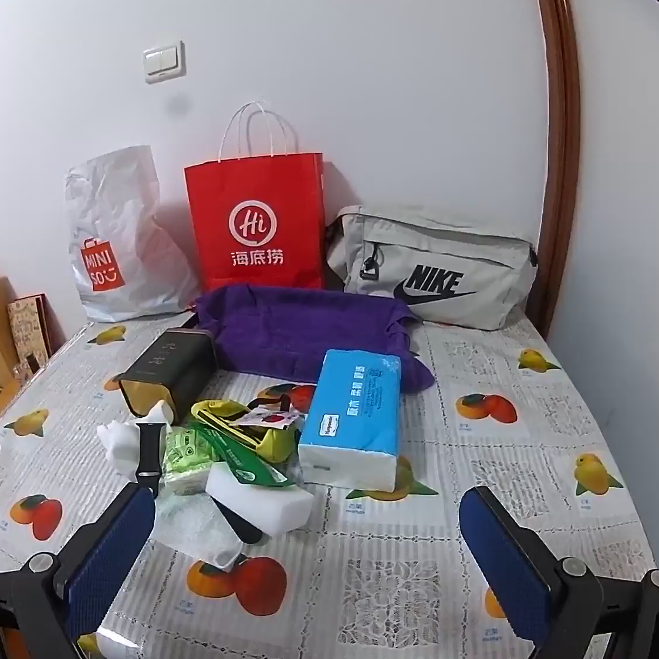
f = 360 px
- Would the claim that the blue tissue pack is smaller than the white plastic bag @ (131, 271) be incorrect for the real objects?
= no
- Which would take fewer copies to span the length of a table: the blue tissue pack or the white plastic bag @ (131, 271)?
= the white plastic bag
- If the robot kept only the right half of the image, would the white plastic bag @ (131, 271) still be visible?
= no
